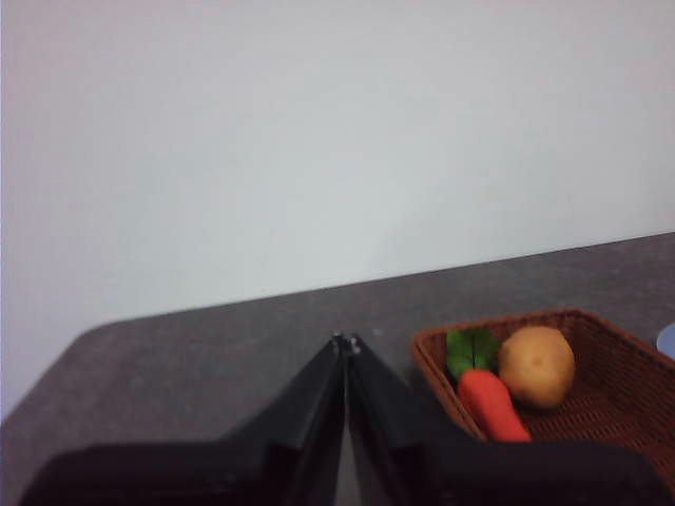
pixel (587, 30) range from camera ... 29.4 inches
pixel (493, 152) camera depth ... 30.7 inches
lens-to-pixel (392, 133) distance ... 29.1 inches
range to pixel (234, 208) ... 28.7 inches
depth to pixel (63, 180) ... 26.7 inches
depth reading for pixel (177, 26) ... 25.4 inches
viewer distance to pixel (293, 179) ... 28.9 inches
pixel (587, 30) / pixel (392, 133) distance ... 13.5 inches
